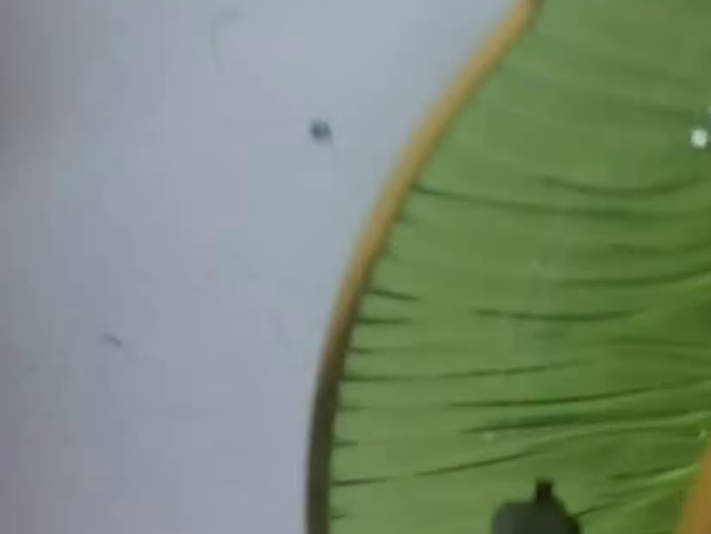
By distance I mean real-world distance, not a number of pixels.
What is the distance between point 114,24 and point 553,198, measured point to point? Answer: 10.0 cm.
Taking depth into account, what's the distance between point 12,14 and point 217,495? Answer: 8.9 cm.
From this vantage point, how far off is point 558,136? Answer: 17.7 cm.
